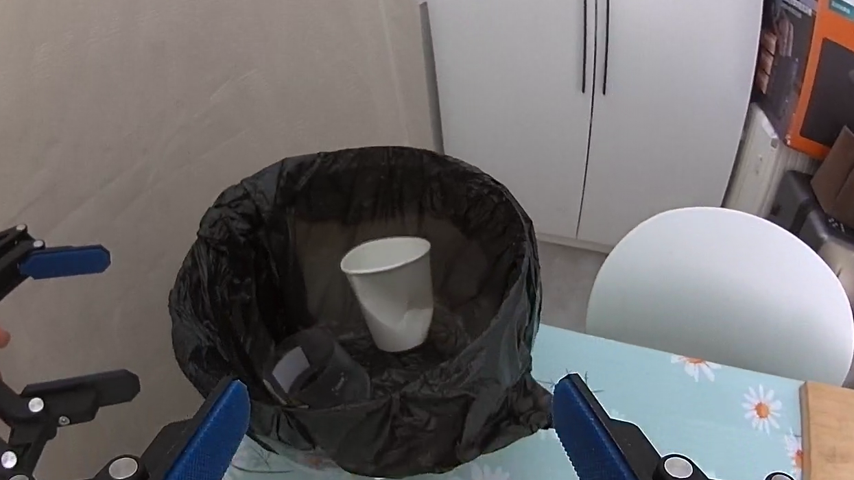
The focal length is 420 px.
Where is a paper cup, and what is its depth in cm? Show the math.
Position in the image: (394, 295)
Opposite edges: (384, 238), (391, 353)
Span in pixels = √((391 - 384)² + (353 - 238)²) = 115 px
Actual span ≈ 10.7 cm
Depth = focal length × actual span / span in pixels = 420 × 10.7 / 115 = 39.1 cm
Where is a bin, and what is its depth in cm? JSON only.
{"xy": [328, 422], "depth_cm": 19.2}
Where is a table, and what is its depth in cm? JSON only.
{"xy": [706, 409], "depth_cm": 30.8}
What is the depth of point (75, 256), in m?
0.199
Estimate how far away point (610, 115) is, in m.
1.093
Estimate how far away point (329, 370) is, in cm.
35.7
